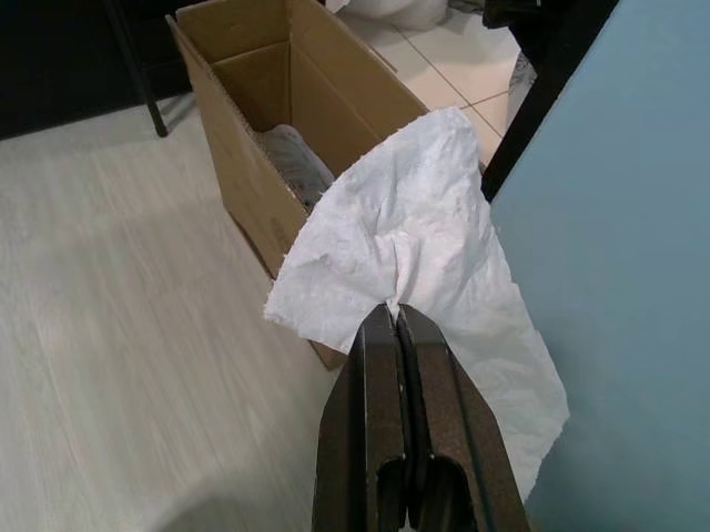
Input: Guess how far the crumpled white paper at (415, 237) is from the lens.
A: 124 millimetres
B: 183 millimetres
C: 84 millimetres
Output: A
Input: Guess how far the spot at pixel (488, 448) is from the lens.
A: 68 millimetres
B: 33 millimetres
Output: A
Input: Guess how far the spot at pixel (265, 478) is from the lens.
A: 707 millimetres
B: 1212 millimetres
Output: A
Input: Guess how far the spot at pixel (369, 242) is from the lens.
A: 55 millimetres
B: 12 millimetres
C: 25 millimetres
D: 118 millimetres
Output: D
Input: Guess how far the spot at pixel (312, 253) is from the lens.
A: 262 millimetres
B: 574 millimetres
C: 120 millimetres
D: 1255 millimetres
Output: C
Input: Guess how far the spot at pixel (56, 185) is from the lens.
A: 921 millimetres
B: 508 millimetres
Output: A
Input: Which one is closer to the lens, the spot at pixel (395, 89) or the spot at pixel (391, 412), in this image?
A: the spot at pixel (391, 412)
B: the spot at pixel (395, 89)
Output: A
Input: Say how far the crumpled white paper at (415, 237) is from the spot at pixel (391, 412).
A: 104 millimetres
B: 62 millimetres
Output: B
